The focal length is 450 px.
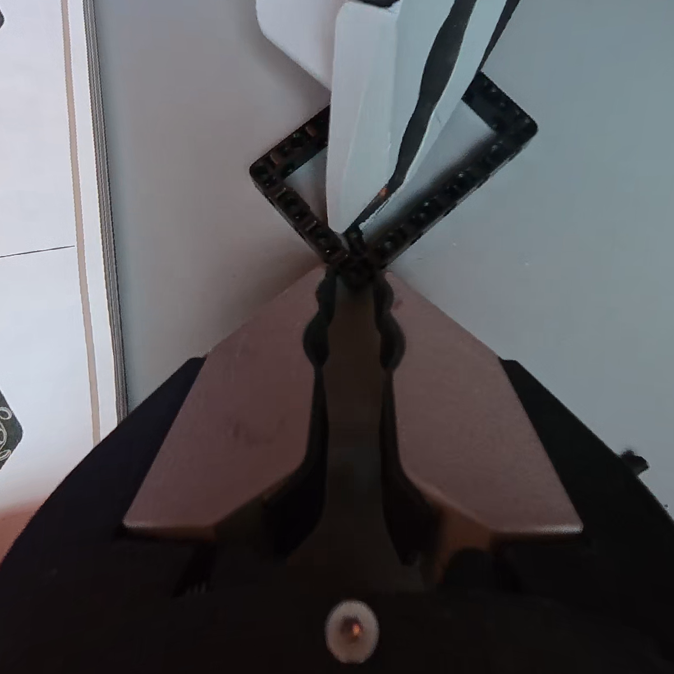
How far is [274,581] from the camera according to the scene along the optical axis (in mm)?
138

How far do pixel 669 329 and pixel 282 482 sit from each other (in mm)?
147

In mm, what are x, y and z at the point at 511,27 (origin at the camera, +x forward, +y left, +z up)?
(168, -69, 122)

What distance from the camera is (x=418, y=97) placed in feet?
0.43

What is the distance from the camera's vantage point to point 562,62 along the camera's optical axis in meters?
0.17

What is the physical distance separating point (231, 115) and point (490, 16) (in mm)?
92

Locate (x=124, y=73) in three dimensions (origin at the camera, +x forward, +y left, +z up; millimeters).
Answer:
(166, 78, 98)

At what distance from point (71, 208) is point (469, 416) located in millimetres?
145

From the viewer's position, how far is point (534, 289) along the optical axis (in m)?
0.15

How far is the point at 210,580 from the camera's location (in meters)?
0.06

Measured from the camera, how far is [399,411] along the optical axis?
0.273 feet

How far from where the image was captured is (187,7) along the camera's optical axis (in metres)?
0.17

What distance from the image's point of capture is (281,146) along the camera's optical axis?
0.513ft

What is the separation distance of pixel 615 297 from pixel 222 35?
17.3cm

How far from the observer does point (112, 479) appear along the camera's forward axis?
73mm

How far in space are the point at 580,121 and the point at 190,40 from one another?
150mm

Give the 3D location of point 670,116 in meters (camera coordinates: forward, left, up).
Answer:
(0.162, -0.127, 0.084)

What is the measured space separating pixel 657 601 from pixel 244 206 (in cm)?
14.7
